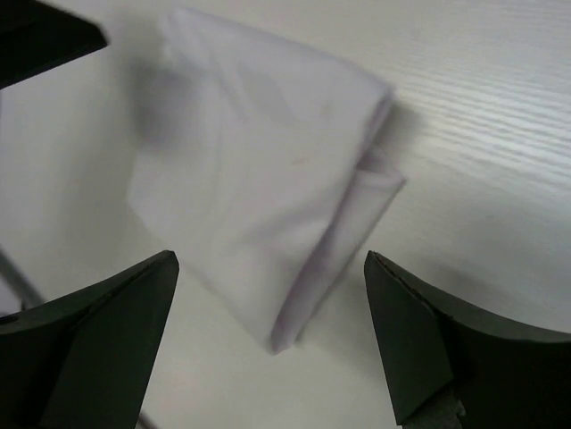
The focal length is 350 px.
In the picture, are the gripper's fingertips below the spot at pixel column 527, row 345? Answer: no
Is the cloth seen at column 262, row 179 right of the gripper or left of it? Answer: left
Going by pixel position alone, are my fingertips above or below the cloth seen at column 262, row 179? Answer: below
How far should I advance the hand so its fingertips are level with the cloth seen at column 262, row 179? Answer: 94 millimetres
